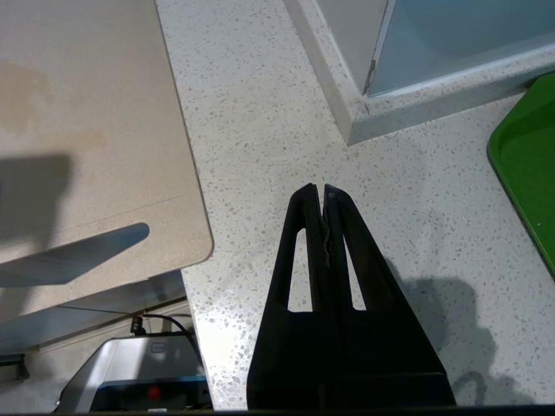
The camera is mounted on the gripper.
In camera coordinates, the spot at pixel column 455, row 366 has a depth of 27.9 cm.
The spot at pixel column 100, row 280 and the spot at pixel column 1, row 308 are 8.1 cm apart.
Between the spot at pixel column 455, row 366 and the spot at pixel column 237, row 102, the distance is 30.1 cm.
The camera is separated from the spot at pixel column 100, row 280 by 31.4 cm.
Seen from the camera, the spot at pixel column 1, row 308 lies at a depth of 30.6 cm.
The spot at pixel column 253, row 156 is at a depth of 34.9 cm.
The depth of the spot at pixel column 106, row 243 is 32.6 cm.
